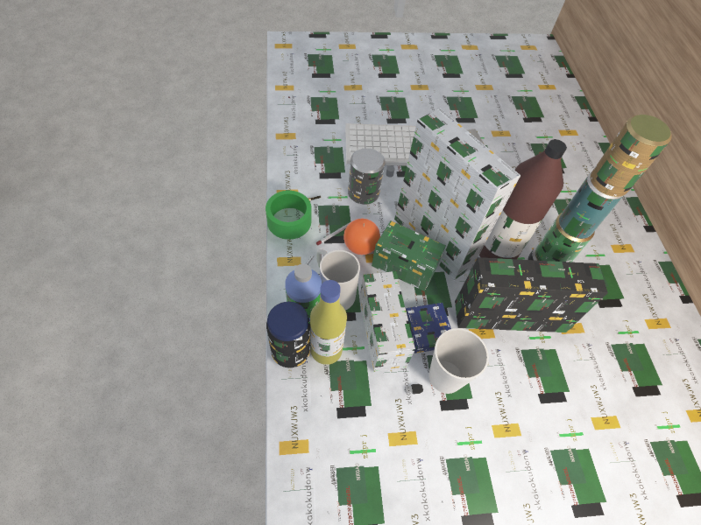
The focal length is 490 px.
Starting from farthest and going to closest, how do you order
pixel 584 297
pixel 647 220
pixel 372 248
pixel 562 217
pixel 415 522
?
pixel 647 220 → pixel 372 248 → pixel 562 217 → pixel 584 297 → pixel 415 522

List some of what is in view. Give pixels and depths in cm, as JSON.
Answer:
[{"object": "cup", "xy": [457, 360], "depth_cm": 89.4}, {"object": "can", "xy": [365, 176], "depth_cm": 102.6}, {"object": "box", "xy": [427, 325], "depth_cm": 92.2}, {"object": "bottle", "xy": [527, 203], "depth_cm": 86.7}]

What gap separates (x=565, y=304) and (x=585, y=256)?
0.849ft

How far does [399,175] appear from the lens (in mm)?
1165

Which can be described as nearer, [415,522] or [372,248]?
[415,522]

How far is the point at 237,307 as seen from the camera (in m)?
1.657

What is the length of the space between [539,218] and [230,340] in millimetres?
1066

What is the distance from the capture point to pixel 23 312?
5.233ft

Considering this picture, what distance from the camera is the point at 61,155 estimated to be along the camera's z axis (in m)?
1.971

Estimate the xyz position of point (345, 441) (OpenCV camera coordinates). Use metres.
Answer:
(-0.008, 0.304, 0.827)

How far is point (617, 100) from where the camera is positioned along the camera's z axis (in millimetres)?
1240

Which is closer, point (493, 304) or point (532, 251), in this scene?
point (493, 304)

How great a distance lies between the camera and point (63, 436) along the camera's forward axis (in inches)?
55.12

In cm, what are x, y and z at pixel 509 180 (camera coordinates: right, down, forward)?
(25.6, -13.2, 78.6)

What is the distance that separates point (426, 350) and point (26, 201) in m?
1.689

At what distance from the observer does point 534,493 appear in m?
0.802

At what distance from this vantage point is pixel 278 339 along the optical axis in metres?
0.790

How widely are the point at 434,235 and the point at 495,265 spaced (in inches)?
7.04
